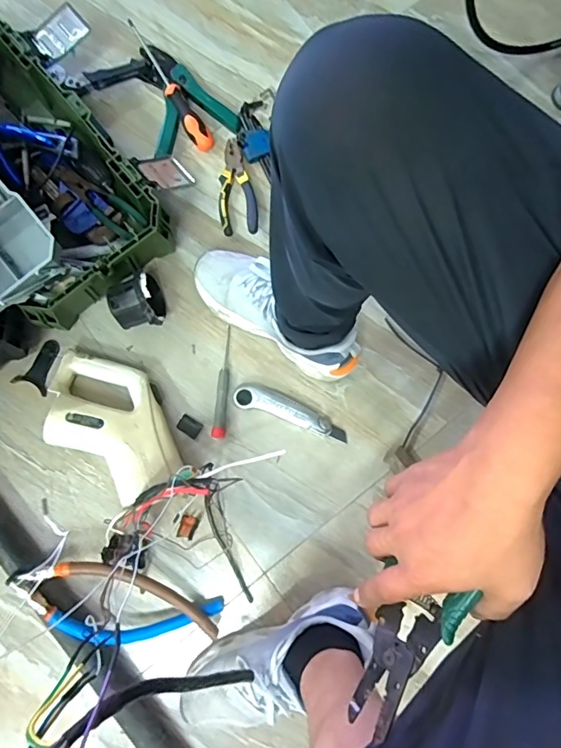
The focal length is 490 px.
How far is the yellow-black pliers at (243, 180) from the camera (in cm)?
76.6
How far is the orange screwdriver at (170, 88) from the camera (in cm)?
77.4
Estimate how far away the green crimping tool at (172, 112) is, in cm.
79.2
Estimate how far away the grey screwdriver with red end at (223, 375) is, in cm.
71.7
